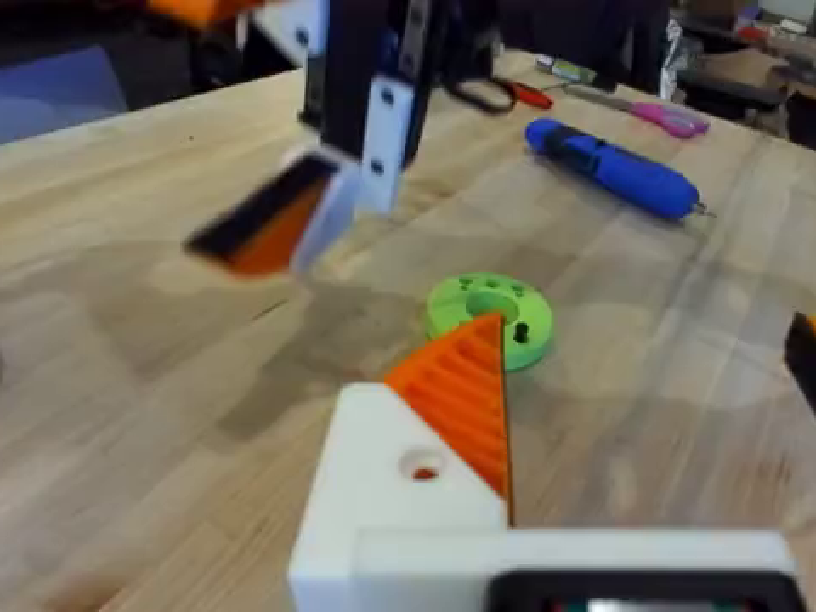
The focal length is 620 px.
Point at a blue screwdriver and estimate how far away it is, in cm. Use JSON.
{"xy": [648, 184], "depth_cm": 61.0}
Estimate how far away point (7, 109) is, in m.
1.289
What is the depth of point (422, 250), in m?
0.507
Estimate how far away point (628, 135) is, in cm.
80.0
